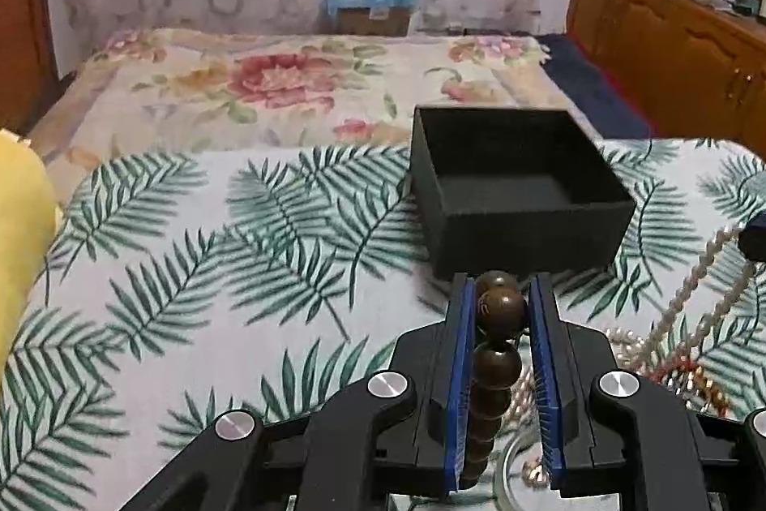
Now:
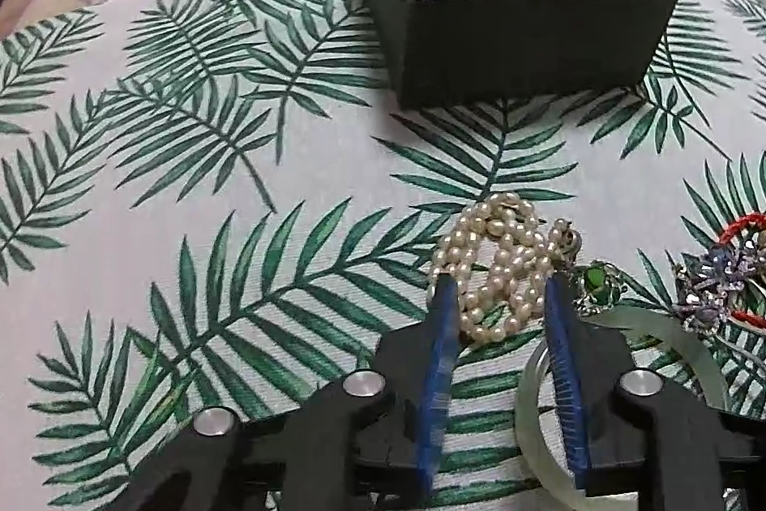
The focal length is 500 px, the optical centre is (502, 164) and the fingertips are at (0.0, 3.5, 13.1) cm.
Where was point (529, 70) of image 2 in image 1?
[528, 257]
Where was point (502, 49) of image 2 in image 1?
[509, 244]
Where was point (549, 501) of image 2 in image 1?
out of view
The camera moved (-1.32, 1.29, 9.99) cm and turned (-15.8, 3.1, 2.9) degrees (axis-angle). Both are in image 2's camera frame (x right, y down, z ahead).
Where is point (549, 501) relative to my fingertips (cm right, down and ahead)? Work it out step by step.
In image 1: out of view, so can't triangulate
Depth ≈ 11.8 cm
Right of the camera ≈ 1.3 cm
Down from the camera ≈ 9.6 cm
Offset = (right, down, depth) − fingertips = (1.3, 9.6, 11.8) − (0.0, 3.5, 13.1) = (1.3, 6.1, -1.3) cm
Between the fingers? no
